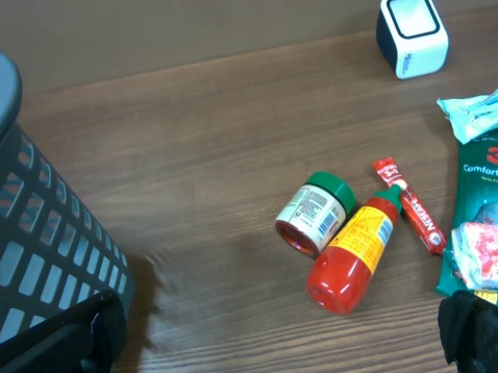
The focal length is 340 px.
To be in line with the green cap at 389,194, the fingertips should slide 13 centimeters right.
From the fingertips, the distance to the green lid at 324,180 comes to 31 centimeters.
The green cap at 389,194 sits 42 centimeters from the camera.
